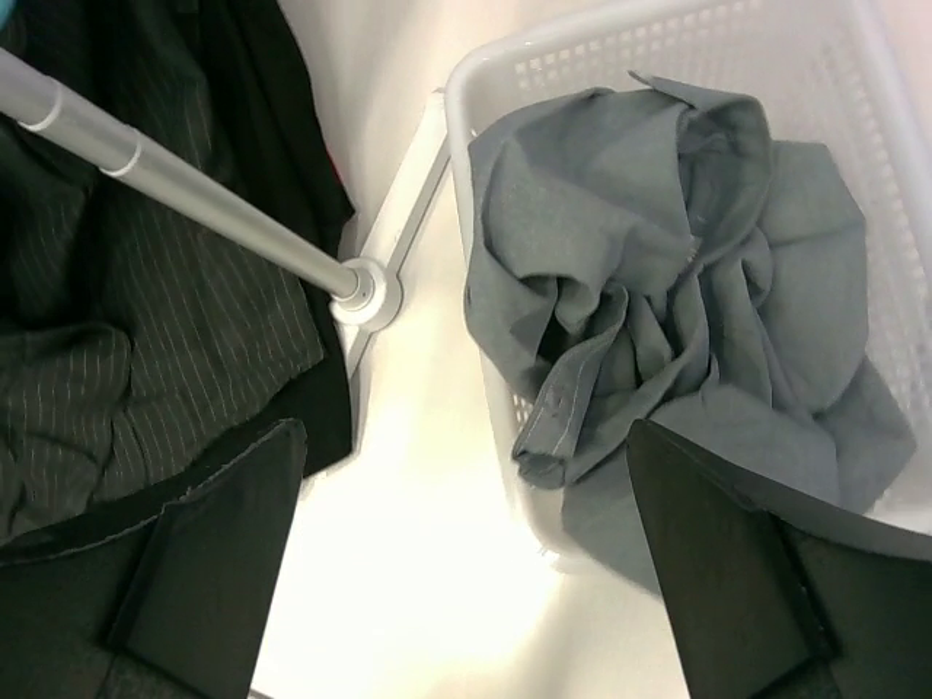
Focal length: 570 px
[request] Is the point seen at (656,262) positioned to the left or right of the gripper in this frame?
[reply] right
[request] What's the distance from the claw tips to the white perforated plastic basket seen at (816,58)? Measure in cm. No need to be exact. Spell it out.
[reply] thirty-eight centimetres
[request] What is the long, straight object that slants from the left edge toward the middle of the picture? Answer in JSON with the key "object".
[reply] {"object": "a light grey or white pole"}
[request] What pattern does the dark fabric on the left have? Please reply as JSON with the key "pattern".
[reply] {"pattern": "thin light pinstripes"}
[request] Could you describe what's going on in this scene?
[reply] A gripper with two dark fingers is held above a pale surface. On the right, a crumpled grey cloth lies in a white plastic basket and hangs partly over its edge, while dark striped fabric lies on the left. A light-coloured pole joins a white bar between the two.
